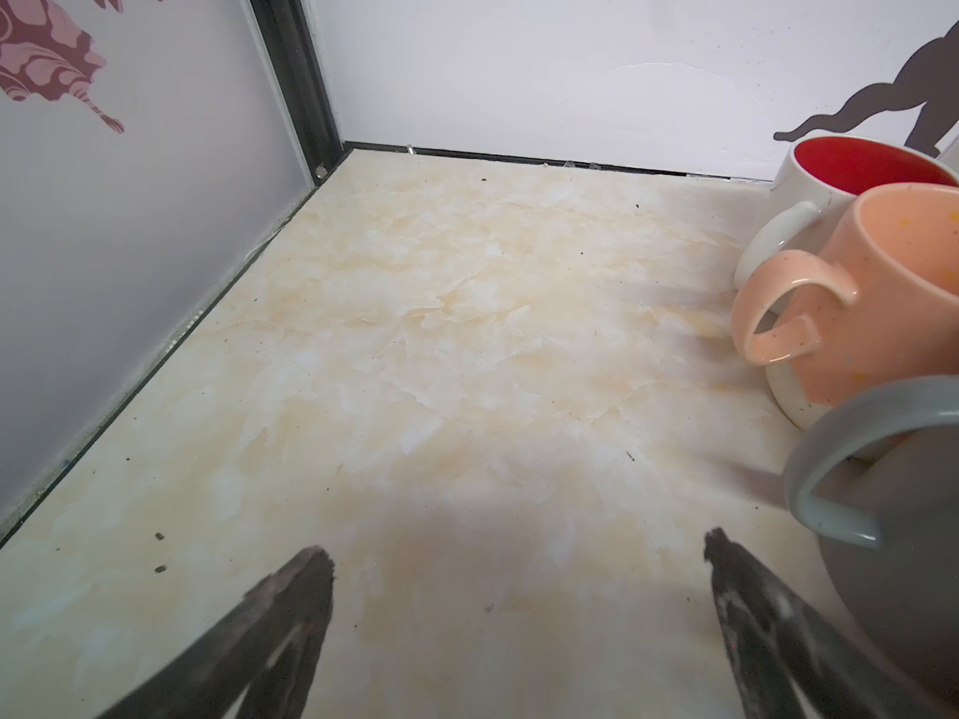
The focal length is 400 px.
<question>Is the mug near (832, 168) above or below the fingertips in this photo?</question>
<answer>In the photo, the mug near (832, 168) is above the fingertips.</answer>
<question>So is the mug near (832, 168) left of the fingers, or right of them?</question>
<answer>The mug near (832, 168)? right.</answer>
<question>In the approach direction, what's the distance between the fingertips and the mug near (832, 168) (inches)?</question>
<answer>Around 8 inches to go.</answer>
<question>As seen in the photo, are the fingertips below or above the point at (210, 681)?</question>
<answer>In the photo, the fingertips are above the point at (210, 681).</answer>
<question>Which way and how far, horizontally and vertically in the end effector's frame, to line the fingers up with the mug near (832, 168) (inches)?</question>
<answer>It's 8 inches to the right and 3 inches up in the gripper's frame.</answer>
